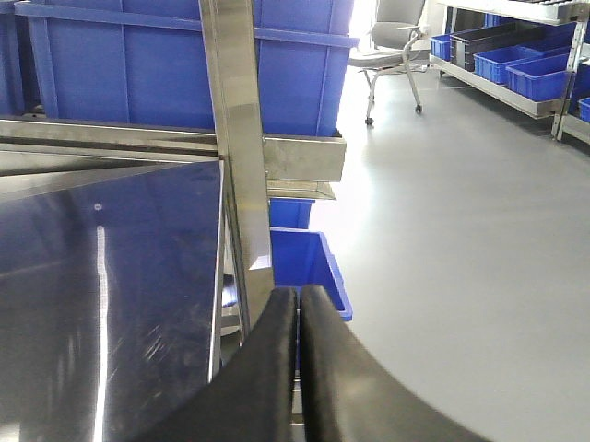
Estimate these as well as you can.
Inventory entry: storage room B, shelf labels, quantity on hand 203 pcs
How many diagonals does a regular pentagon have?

A regular pentagon has five diagonals.

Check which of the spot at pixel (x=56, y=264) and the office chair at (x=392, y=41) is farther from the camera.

the office chair at (x=392, y=41)

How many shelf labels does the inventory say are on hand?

The inventory lists 203 pcs of shelf labels on hand.

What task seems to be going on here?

No clear task can be made out, as the gripper is just pointing out over the floor beside some shelving and isn't visibly holding anything.

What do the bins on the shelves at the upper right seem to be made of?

They seem to be made of plastic.

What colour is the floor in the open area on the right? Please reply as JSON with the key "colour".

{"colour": "grey"}

